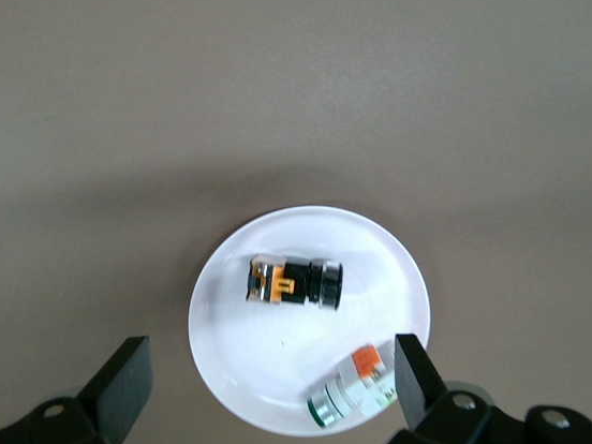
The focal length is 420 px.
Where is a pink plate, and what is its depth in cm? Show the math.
Pixel: (379, 276)
Opposite edges: (248, 421), (366, 218)
Apparent span = sqrt((366 - 248)**2 + (421 - 218)**2) = 235 px
Real span ~ 18.4 cm
Depth = focal length * real span / apparent span = 420 * 18.4 / 235 = 32.9 cm
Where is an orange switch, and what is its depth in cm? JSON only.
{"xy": [295, 284], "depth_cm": 29.0}
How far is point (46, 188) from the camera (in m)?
0.307
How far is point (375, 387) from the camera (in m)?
0.307
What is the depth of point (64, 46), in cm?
29.4
